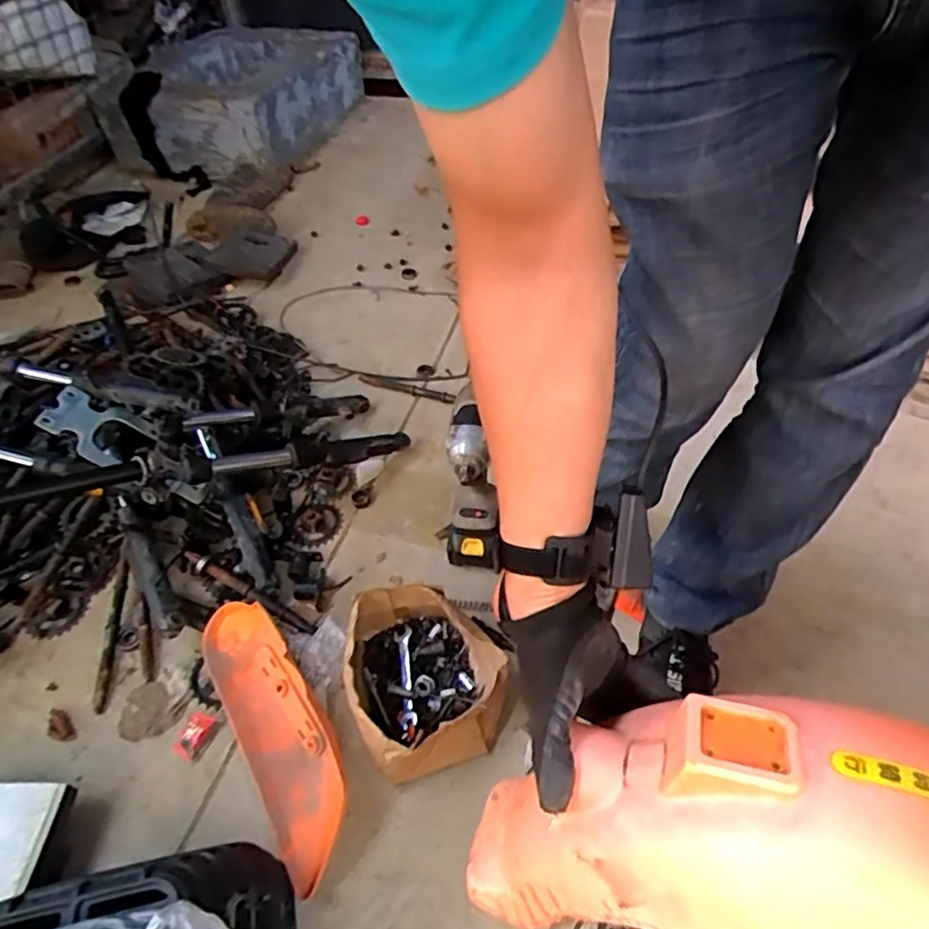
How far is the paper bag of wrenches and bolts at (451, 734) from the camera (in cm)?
76.5
